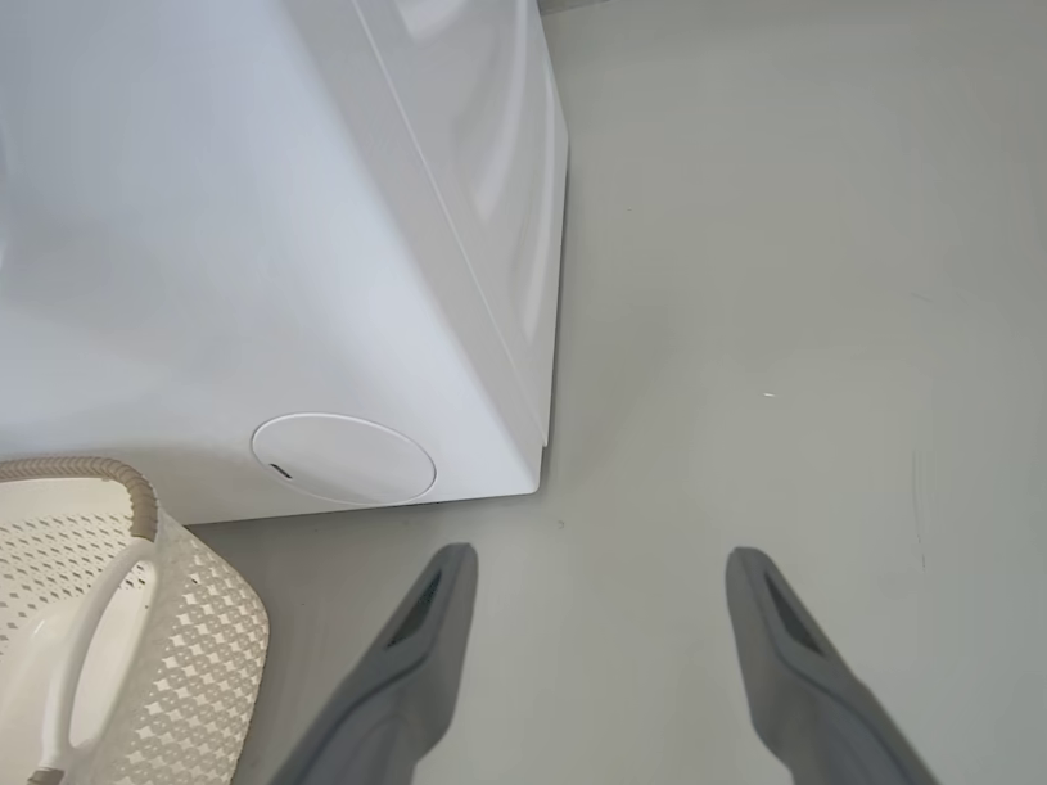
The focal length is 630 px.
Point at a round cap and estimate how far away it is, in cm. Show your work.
Pixel: (343, 458)
Edges: (252, 441), (434, 477)
Apparent span = √((434 − 252)² + (477 − 441)²) = 186 px
Real span ≈ 11.0 cm
Distance = focal length × real span / apparent span = 630 × 11.0 / 186 = 37.3 cm
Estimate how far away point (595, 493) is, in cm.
42.5
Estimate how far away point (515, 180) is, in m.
0.407
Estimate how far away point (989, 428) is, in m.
0.388
